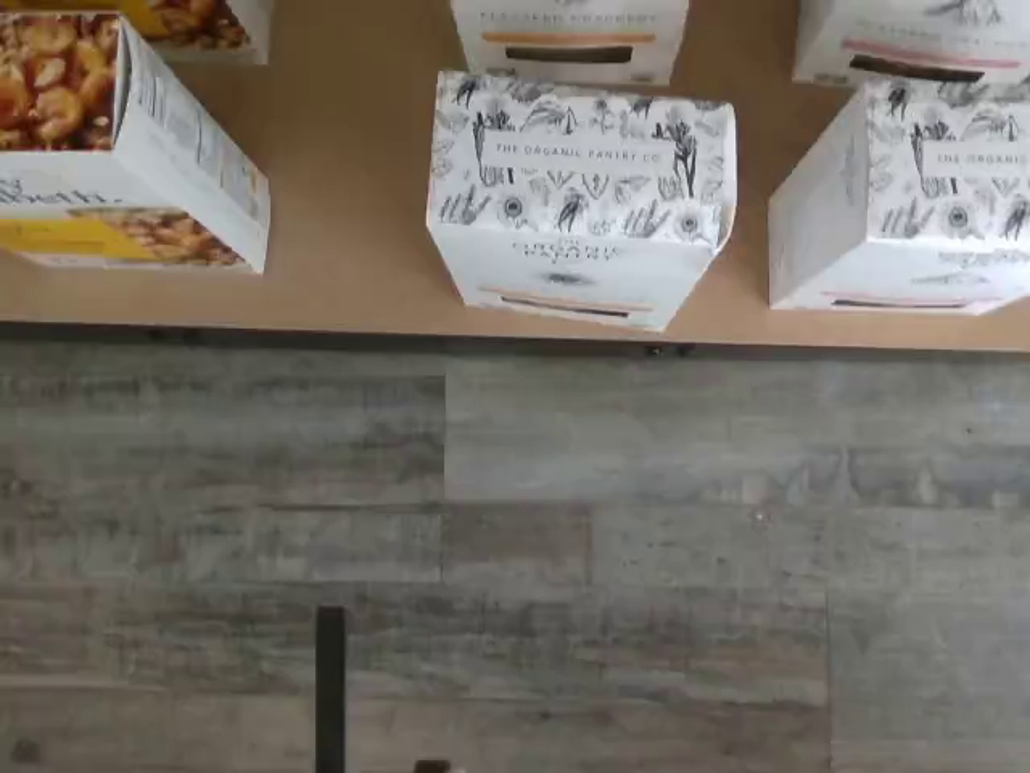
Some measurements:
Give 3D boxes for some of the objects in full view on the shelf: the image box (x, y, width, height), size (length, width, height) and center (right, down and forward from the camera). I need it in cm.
1. white patterned cardboard box: [426, 72, 311, 258], [12.1, 6.7, 19.2], [3.0, -7.7, 47.8] cm

